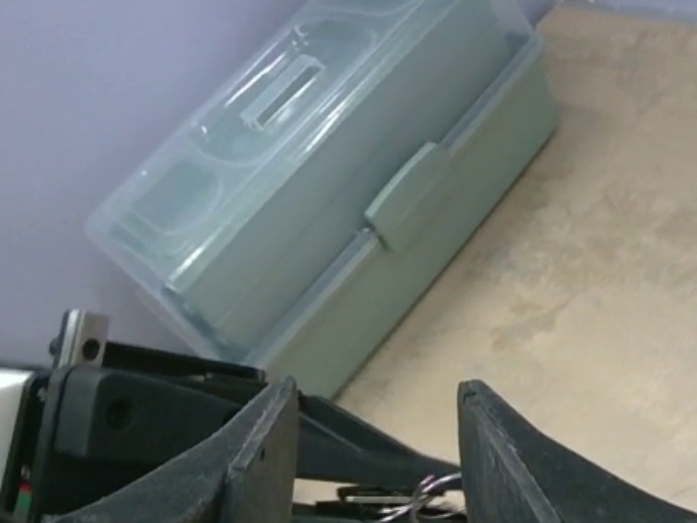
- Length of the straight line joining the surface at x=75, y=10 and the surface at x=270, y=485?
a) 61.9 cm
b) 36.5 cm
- a
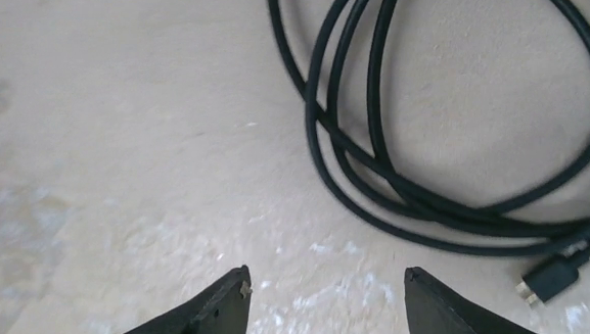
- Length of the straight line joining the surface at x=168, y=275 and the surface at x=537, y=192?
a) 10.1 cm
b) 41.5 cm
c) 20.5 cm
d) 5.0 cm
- c
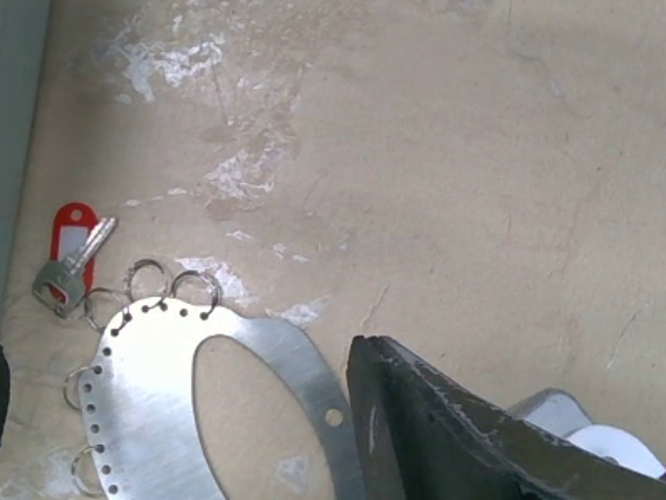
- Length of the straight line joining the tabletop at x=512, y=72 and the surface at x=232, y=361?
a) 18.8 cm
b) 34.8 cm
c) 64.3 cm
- a
